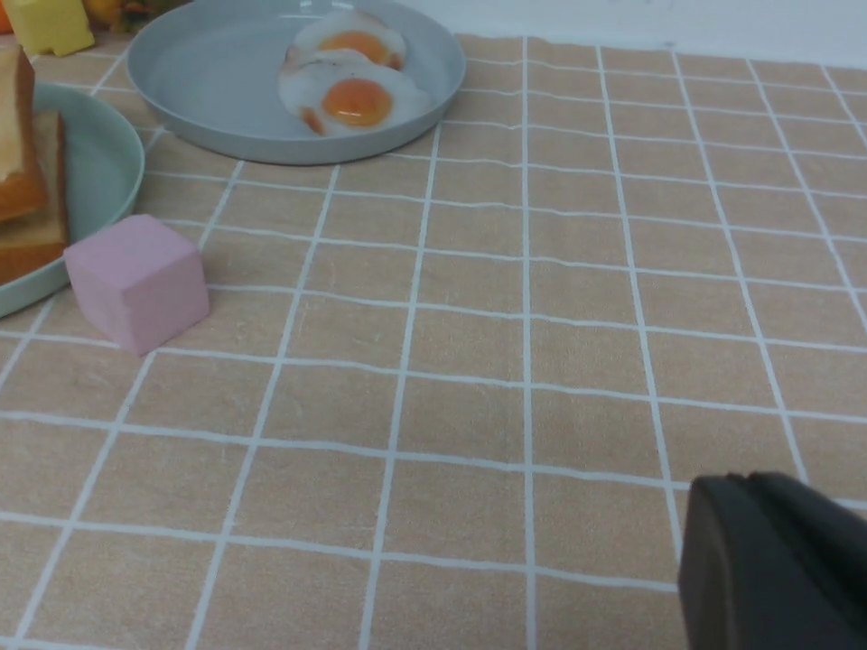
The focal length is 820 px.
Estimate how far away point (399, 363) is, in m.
0.32
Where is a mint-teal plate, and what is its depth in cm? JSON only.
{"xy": [104, 145], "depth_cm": 40.2}
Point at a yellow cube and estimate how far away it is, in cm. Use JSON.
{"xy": [43, 34], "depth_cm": 47.5}
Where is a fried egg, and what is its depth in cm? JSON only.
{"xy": [349, 30], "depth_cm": 50.6}
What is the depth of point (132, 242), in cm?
30.9
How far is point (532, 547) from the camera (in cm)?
26.2
